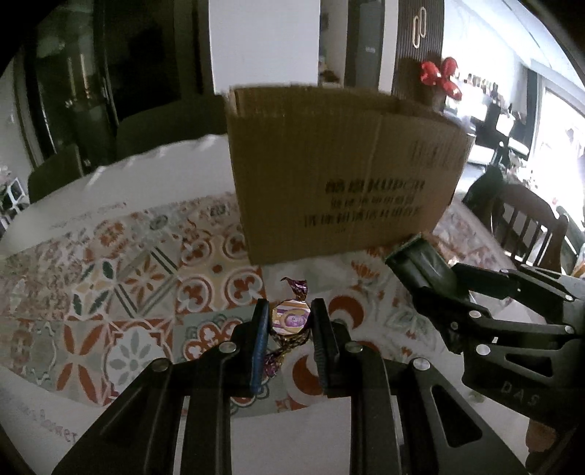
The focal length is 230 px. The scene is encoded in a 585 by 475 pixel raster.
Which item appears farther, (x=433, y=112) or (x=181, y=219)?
(x=181, y=219)

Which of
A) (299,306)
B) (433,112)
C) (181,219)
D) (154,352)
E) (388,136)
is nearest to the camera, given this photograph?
(299,306)

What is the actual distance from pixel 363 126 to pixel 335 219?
86 mm

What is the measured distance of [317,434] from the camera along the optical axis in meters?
0.122

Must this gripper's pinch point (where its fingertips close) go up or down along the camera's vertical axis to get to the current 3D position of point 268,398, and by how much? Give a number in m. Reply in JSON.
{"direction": "down", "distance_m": 0.078}

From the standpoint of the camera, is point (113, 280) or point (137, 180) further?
point (137, 180)

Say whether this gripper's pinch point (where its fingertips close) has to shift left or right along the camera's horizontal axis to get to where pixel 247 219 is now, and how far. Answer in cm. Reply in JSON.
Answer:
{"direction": "left", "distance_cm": 3.3}

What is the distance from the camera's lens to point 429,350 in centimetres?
16.0

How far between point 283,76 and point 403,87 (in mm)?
1623

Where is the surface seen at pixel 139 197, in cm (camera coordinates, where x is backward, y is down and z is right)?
(-32.4, -8.9, -26.4)

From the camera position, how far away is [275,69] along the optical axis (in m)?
0.943

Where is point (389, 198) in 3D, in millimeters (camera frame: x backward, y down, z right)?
(-186, -45, 90)

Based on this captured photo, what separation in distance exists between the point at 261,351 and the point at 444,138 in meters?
0.205

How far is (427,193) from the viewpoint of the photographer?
7.41 inches

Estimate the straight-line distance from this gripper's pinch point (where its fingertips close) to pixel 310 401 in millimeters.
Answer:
82

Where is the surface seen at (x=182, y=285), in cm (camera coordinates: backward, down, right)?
(-20.9, 3.8, -10.9)

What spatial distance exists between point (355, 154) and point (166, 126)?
0.590 metres

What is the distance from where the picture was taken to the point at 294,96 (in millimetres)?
223

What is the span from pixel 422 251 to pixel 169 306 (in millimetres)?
226

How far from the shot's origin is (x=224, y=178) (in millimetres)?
348

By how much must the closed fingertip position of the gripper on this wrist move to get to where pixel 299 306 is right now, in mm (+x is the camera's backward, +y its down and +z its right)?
(15, -4, 6)

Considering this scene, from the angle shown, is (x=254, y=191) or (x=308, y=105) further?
(x=308, y=105)

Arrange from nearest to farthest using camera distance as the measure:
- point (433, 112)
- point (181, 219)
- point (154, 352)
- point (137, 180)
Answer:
1. point (154, 352)
2. point (433, 112)
3. point (181, 219)
4. point (137, 180)

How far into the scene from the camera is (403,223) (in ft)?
0.716

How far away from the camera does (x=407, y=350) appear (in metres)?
0.163

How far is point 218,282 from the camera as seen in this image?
213 millimetres

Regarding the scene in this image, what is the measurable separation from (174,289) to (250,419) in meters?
0.144
